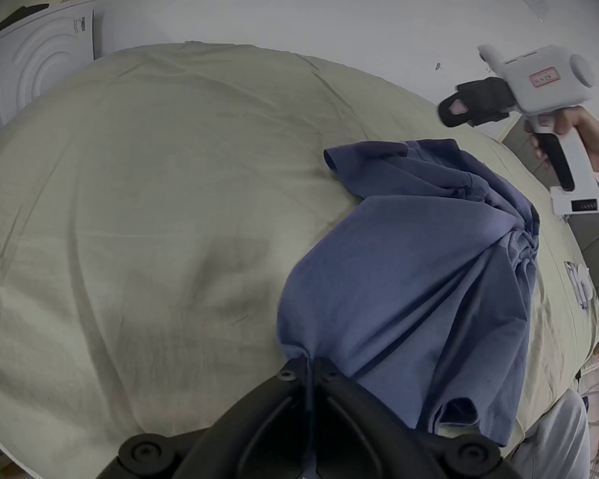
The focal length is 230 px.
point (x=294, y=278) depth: 13 centimetres
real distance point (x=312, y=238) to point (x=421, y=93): 118 centimetres
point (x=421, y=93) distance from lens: 88 centimetres
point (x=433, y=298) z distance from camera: 14 centimetres
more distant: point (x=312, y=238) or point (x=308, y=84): point (x=308, y=84)
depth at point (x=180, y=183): 17 centimetres
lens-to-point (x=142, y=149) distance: 18 centimetres
